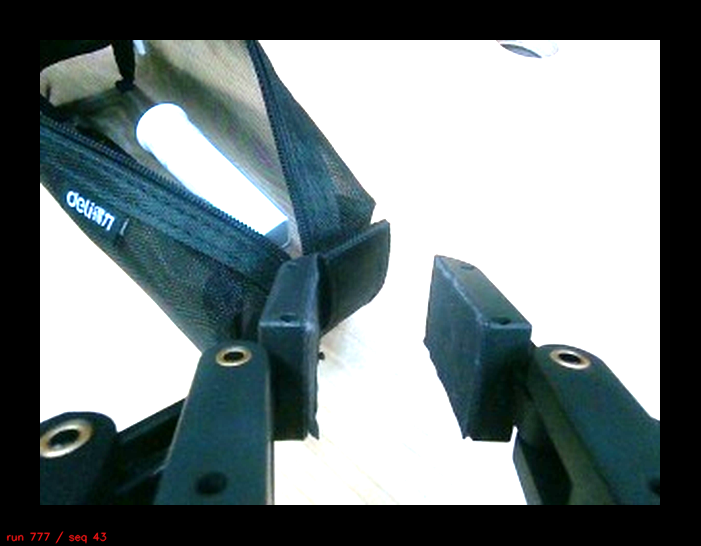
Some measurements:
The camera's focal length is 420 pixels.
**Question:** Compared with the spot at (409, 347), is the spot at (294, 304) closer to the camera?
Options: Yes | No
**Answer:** Yes

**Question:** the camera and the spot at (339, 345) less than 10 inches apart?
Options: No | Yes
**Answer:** Yes

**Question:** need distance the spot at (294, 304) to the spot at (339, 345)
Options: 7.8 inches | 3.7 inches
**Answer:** 3.7 inches

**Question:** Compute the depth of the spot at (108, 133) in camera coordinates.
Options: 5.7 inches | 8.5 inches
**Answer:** 8.5 inches

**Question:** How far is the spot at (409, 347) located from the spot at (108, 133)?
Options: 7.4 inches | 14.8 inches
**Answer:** 7.4 inches

